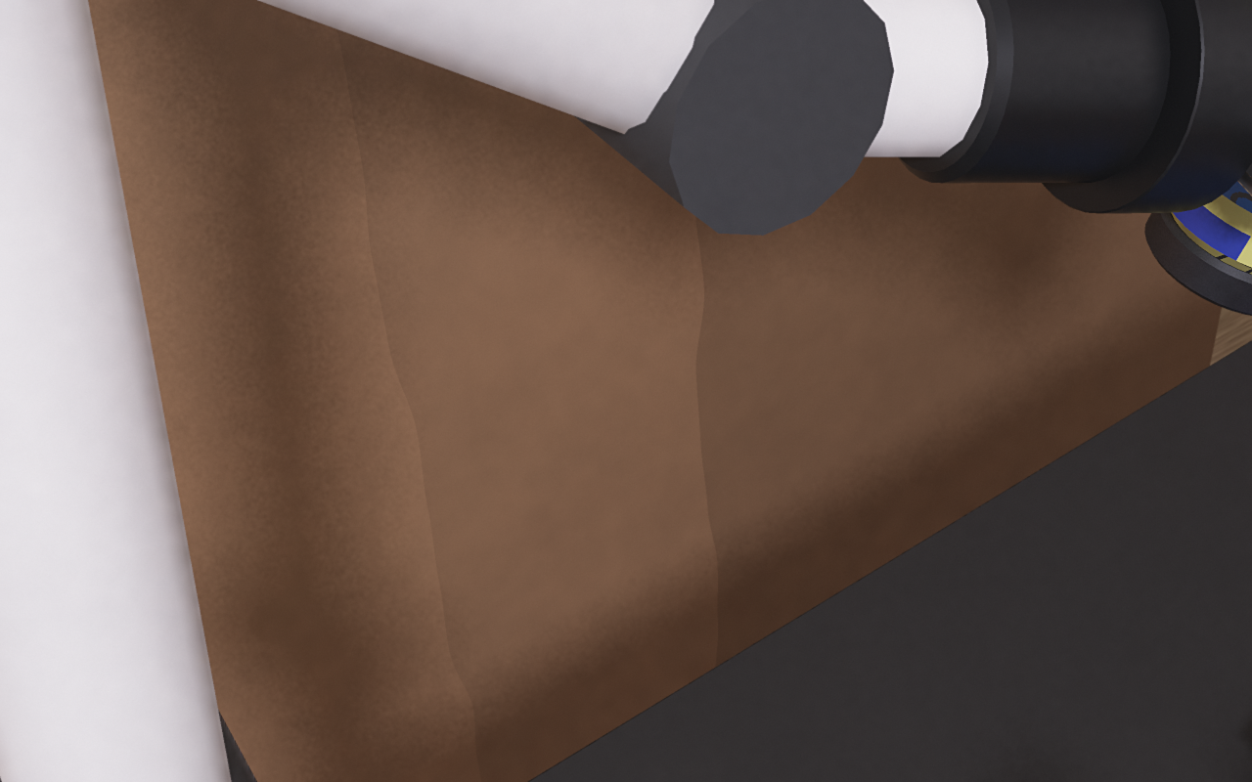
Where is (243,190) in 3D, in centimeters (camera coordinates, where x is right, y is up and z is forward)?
(-16.7, 8.8, 72.7)

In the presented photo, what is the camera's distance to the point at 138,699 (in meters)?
0.36

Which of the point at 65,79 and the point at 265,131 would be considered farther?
the point at 265,131

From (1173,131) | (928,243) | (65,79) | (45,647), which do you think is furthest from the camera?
(928,243)

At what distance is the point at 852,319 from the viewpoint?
1.03m

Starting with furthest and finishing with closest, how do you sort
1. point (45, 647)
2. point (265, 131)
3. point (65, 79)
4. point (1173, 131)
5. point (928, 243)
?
point (928, 243)
point (265, 131)
point (1173, 131)
point (45, 647)
point (65, 79)

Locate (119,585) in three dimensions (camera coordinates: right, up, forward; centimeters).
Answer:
(-10.3, -4.0, 34.1)

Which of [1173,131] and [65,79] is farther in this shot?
[1173,131]

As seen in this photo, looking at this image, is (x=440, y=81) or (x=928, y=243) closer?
(x=440, y=81)

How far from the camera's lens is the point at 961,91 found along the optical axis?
43.5 cm

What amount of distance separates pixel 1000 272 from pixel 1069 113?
669 millimetres

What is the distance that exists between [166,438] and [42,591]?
0.04 meters

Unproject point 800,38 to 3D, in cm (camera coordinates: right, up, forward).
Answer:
(4.1, 8.3, 39.5)

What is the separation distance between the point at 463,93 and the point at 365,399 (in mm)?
163

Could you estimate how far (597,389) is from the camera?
3.040 feet

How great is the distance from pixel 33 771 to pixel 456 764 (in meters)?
0.67

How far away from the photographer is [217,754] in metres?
0.40

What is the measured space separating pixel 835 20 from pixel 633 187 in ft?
1.54

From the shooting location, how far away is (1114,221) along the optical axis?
1.15 m

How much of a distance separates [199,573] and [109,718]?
1.563 feet

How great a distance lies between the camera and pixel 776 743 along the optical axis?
63.3 centimetres

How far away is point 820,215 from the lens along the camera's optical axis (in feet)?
3.16

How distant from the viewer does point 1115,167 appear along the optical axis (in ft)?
1.54
